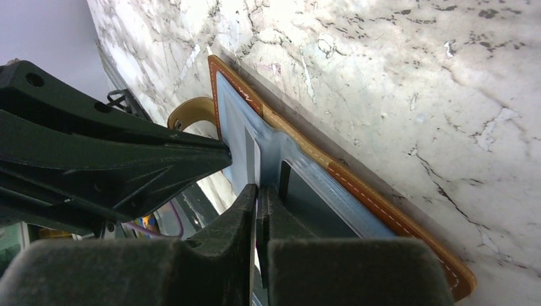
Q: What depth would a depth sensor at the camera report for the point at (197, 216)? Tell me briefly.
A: 0.369 m, roughly.
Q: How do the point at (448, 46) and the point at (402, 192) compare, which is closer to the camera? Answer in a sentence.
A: The closer one is the point at (448, 46).
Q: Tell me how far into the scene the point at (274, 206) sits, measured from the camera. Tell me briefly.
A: 0.107 m.
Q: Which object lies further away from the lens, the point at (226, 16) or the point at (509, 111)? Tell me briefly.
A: The point at (226, 16), I'd say.
